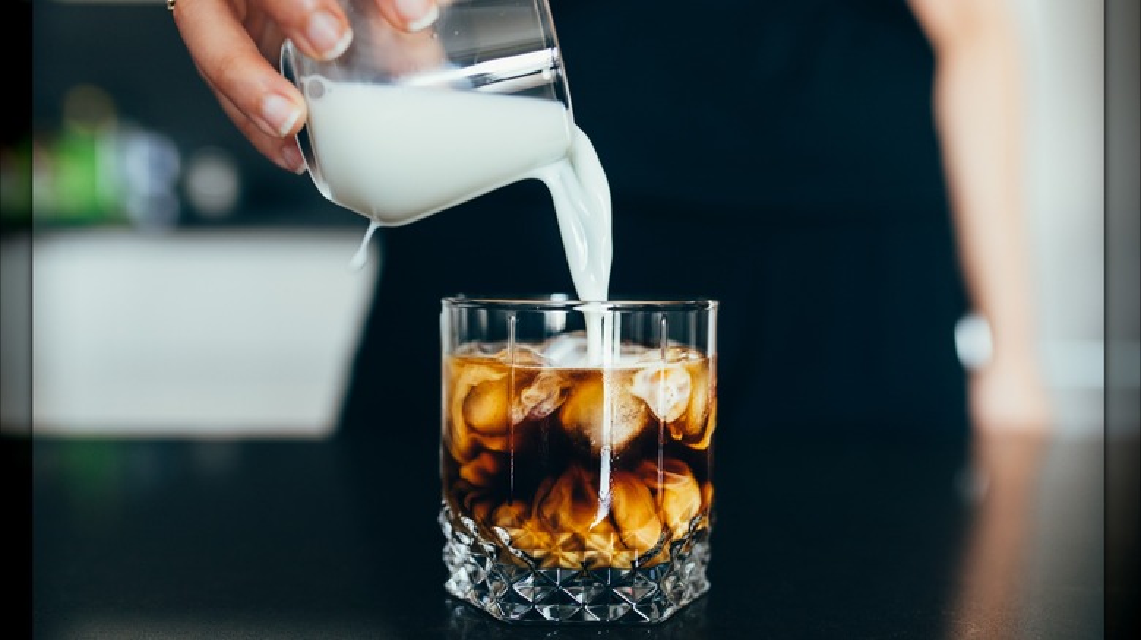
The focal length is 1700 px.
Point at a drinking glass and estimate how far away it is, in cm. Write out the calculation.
Position in the image: (577, 455)
Endpoints: (574, 300), (577, 621)
Span in the image = sqrt((577 - 574)^2 + (621 - 300)^2) = 321 px
Physical span ≈ 9.4 cm
Distance from the camera = focal length * physical span / span in the image = 1700 * 9.4 / 321 = 49.8 cm
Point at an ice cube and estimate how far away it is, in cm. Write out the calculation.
Position in the image: (479, 409)
Endpoints: (471, 360), (473, 458)
Span in the image = sqrt((473 - 471)^2 + (458 - 360)^2) = 98 px
Physical span ≈ 2.9 cm
Distance from the camera = focal length * physical span / span in the image = 1700 * 2.9 / 98 = 50.3 cm
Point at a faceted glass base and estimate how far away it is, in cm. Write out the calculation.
Position in the image: (569, 582)
Endpoints: (449, 573), (704, 591)
Span in the image = sqrt((704 - 449)^2 + (591 - 573)^2) = 256 px
Physical span ≈ 7.4 cm
Distance from the camera = focal length * physical span / span in the image = 1700 * 7.4 / 256 = 49.1 cm
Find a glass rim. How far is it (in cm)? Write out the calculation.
Position in the image: (578, 303)
Endpoints: (441, 300), (718, 303)
Span in the image = sqrt((718 - 441)^2 + (303 - 300)^2) = 277 px
Physical span ≈ 8.2 cm
Distance from the camera = focal length * physical span / span in the image = 1700 * 8.2 / 277 = 50.3 cm
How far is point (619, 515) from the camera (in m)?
0.493
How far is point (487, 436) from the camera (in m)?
0.502
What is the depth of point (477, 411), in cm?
50.4
